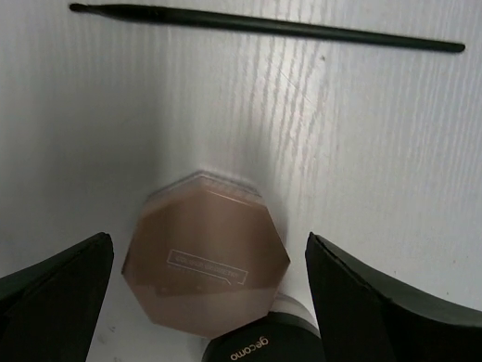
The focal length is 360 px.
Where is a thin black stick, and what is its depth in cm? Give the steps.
Position in the image: (123, 11)
Edges: (69, 6), (464, 45)
Span in pixels = sqrt((464 - 69)^2 + (45 - 6)^2) = 397 px
Actual span ≈ 16.3 cm
Depth = focal length * actual span / span in pixels = 360 * 16.3 / 397 = 14.8 cm
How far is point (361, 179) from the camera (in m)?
0.17
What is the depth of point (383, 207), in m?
0.17
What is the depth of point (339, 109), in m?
0.16
